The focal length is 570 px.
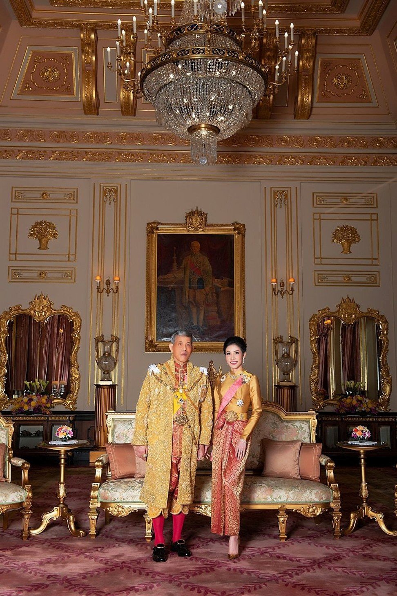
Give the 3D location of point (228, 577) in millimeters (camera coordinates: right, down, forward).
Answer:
(196, 1851, 3781)

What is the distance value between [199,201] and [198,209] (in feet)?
0.46

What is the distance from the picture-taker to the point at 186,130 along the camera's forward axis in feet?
18.9

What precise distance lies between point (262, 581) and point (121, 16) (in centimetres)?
811

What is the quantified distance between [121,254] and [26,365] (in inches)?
94.9

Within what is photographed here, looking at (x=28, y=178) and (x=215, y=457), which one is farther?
(x=28, y=178)

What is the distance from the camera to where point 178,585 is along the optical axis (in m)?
3.64

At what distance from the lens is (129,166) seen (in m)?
9.85

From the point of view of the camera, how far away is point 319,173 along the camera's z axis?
9.96 meters

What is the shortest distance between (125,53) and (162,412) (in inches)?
141

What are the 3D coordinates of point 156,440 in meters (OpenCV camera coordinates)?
(-0.31, 1.05, 4.22)

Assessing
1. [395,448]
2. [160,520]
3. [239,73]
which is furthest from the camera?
[395,448]

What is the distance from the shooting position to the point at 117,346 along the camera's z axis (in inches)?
369

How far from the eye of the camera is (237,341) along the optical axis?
437 centimetres

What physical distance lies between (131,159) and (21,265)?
2.61m

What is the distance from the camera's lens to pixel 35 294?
9.52 meters

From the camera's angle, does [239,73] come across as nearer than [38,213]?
Yes

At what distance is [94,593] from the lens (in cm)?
349

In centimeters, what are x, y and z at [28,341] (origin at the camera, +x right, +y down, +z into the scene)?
(-283, 73, 950)

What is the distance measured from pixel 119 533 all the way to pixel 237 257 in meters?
5.68

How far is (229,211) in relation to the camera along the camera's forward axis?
32.3ft

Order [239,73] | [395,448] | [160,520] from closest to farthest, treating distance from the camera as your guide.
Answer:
[160,520] < [239,73] < [395,448]
